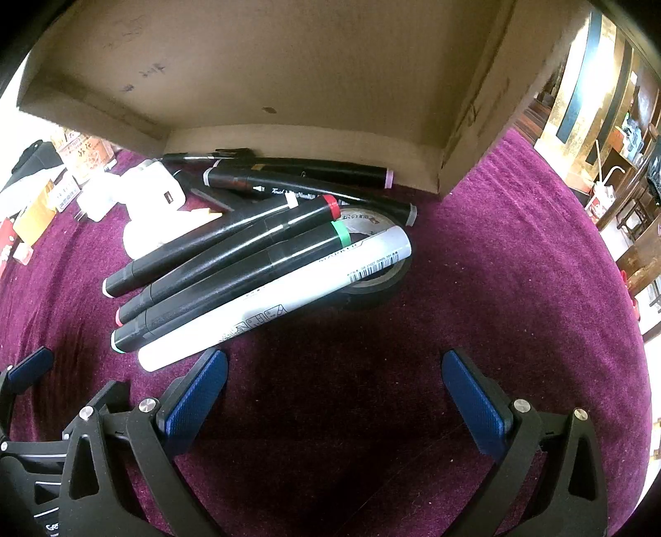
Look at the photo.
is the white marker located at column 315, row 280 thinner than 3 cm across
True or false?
True

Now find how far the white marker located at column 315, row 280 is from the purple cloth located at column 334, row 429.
~6.5 cm

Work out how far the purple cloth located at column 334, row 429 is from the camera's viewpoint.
~9.5 cm

